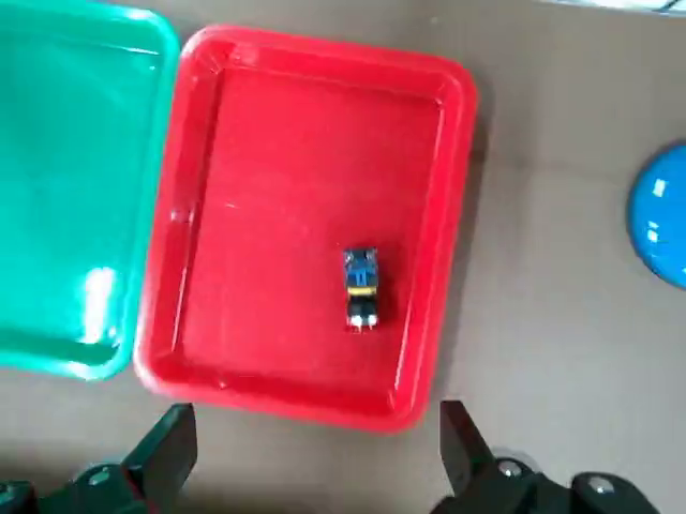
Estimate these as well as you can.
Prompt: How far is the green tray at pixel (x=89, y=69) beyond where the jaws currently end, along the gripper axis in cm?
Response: 26.2 cm

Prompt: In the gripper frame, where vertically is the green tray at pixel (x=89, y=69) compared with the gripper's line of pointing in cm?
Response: up by 20.7 cm

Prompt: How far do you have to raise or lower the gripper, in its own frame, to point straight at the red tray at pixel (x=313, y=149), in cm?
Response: up by 13.0 cm

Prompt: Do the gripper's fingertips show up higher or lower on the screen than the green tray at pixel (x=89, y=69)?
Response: lower

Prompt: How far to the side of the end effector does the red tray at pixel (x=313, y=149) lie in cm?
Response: left by 2.1 cm

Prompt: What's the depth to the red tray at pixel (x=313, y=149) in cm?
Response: 39.0 cm

